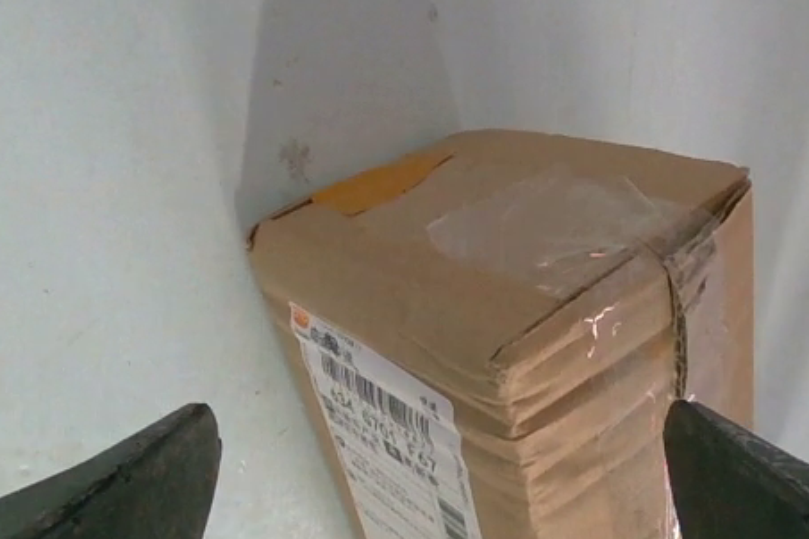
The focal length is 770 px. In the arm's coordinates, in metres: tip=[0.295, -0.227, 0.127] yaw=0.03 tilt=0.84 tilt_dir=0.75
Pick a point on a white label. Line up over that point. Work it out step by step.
White label: pixel (399, 441)
Where the gripper would land: (192, 275)
Gap right in the image ≈ 0.025 m
Gap up in the image ≈ -0.036 m
Image right, in the arm's axes = (cos(yaw), sin(yaw)) = (cos(0.03), sin(0.03)) = (1.000, 0.030)
Image up, in the arm's axes = (-sin(yaw), cos(yaw)) = (-0.030, 1.000)
Move = gap right × image right + gap up × image up = 0.025 × (1.000, 0.030) + (-0.036) × (-0.030, 1.000) = (0.026, -0.035) m
New position = tip + move = (0.295, -0.227) + (0.026, -0.035) = (0.321, -0.262) m
Length of the move = √(0.026² + (-0.035)²) = 0.044 m
Lined up already (within 0.02 m)? 0.044 ≥ 0.02, so no
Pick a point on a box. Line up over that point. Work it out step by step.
Box: pixel (508, 281)
Where the gripper would land: (192, 275)
Gap right in the image ≈ 0.039 m
Gap up in the image ≈ 0.014 m
Image right, in the arm's axes = (cos(yaw), sin(yaw)) = (cos(0.03), sin(0.03)) = (1.000, 0.030)
Image up, in the arm's axes = (-sin(yaw), cos(yaw)) = (-0.030, 1.000)
Move = gap right × image right + gap up × image up = 0.039 × (1.000, 0.030) + 0.014 × (-0.030, 1.000) = (0.039, 0.015) m
New position = tip + move = (0.295, -0.227) + (0.039, 0.015) = (0.334, -0.212) m
Length of the move = √(0.039² + 0.015²) = 0.042 m
Lined up already (within 0.02 m)? 0.042 ≥ 0.02, so no
